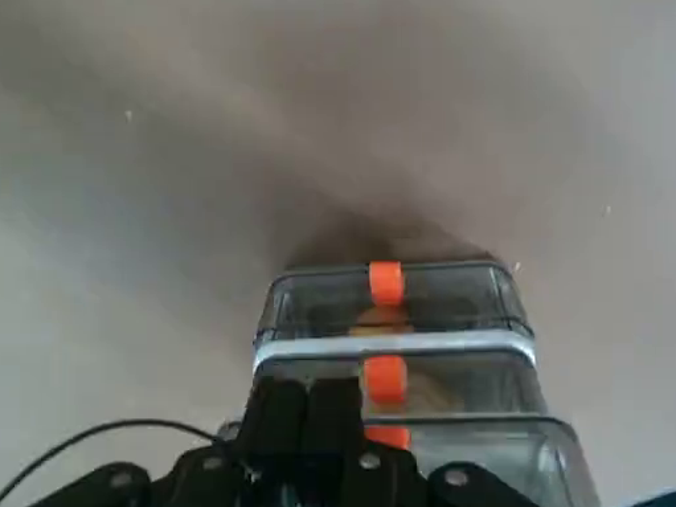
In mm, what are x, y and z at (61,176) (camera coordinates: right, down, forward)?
(-138, -38, 253)

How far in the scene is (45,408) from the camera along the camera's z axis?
38.3 cm

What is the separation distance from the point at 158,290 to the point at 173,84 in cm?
12.8

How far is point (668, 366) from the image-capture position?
12.05 inches

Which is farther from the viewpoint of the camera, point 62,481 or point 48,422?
point 62,481

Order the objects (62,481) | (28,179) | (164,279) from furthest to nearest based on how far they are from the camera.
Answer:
(62,481) > (164,279) > (28,179)

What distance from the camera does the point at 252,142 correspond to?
23.3 centimetres

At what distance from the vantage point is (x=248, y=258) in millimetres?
277

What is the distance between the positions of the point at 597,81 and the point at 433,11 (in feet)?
0.241

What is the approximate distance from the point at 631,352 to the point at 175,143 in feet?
0.919

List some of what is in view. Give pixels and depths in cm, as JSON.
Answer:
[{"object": "drawer", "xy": [381, 322], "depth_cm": 24.1}]

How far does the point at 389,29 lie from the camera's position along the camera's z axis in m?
0.198

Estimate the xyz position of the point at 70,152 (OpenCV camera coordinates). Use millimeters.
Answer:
(-128, -48, 244)

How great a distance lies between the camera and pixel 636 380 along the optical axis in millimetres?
316

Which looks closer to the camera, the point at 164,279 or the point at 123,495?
the point at 123,495

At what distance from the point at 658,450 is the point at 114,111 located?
0.408 m

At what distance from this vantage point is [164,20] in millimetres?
202

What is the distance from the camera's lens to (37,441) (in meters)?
0.414
